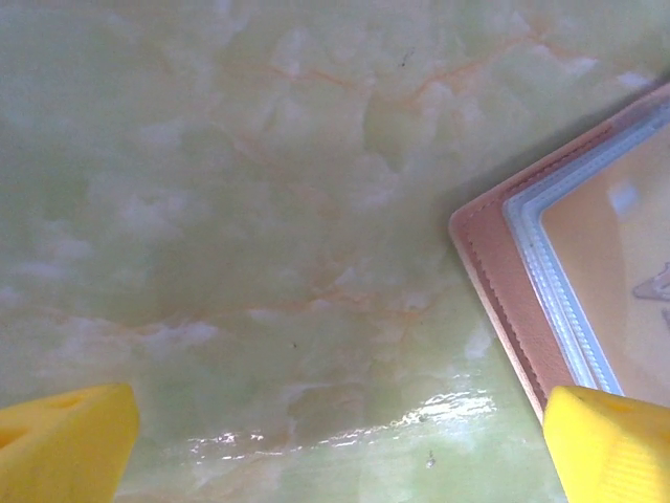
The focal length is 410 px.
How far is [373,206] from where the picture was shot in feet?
0.363

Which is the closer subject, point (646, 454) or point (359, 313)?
point (646, 454)

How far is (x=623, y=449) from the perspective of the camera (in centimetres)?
7.0

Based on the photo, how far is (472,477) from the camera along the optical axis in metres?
0.123

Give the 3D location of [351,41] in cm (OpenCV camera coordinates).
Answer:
(0.4, -5.5, 10.7)

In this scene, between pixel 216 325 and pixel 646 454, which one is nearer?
pixel 646 454

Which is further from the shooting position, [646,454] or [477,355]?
[477,355]

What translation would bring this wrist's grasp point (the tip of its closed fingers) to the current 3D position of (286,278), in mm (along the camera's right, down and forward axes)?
(-14, -23, 12)

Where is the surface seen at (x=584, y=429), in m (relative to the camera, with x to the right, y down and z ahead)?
(0.050, 0.035, 0.081)

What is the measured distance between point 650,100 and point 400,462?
13.4 cm

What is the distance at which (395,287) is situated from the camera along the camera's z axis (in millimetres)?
113

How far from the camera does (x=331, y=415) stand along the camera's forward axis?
0.367 feet

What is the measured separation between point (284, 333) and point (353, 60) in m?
0.074

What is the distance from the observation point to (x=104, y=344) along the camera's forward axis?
3.88 inches

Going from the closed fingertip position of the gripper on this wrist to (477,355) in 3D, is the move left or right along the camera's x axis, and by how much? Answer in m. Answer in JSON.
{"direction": "right", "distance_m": 0.041}

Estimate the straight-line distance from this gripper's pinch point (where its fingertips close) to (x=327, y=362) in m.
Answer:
0.016

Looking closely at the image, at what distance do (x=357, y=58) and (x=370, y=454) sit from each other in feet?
0.354

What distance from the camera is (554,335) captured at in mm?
124

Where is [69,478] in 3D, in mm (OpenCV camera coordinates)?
(-47, 40, 72)

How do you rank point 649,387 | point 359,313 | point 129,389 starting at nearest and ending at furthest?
1. point 129,389
2. point 359,313
3. point 649,387

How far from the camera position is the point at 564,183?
0.123 m

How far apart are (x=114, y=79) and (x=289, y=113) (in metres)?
0.041

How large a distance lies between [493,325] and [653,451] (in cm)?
5.7

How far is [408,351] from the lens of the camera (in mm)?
116

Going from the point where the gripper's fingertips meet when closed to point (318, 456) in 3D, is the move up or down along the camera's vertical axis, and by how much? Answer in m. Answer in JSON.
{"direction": "down", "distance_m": 0.026}

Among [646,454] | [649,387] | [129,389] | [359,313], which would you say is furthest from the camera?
[649,387]
